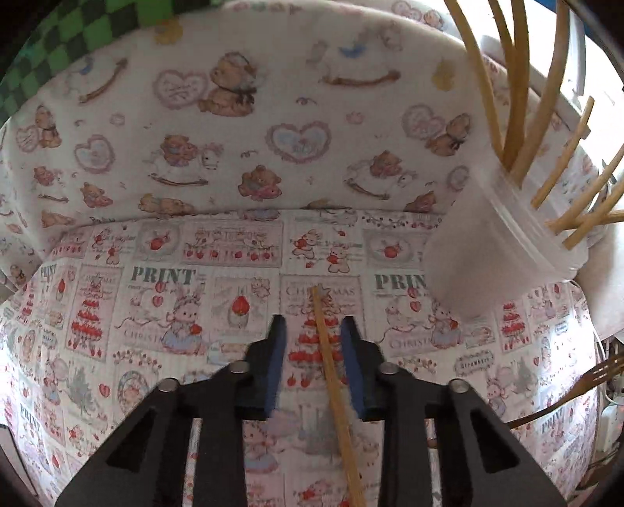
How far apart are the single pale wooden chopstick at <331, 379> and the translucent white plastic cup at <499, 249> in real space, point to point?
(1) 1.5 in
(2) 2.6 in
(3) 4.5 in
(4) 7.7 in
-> 3
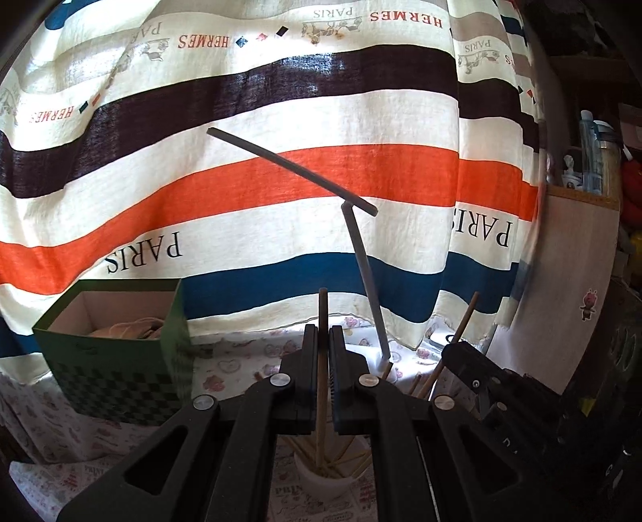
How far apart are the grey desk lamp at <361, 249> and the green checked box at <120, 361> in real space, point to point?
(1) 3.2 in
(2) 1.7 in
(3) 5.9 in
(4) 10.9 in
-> 4
